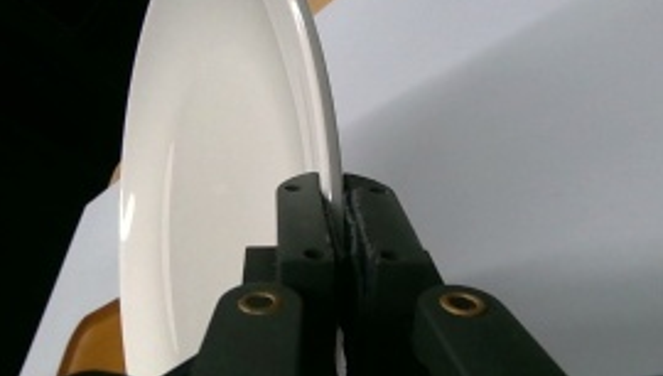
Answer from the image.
Which is closer: the spot at <60, 40>, the plate near <224, 126>?

plate near <224, 126>

The spot at <352, 328> and the spot at <580, 188>: which is further from the camera?

spot at <580, 188>

What's the spatial distance between the spot at <573, 212> and the plate near <224, 126> in millimeters? Digits only.

139

the spot at <357, 274> further than 60mm from cam
True or false?

True.

How far is the spot at <573, 212> from where the picture was taken in millimeters? Digits only.

213

How much distance separates the camera from the spot at <440, 205> in millimeters? Digits only.

266

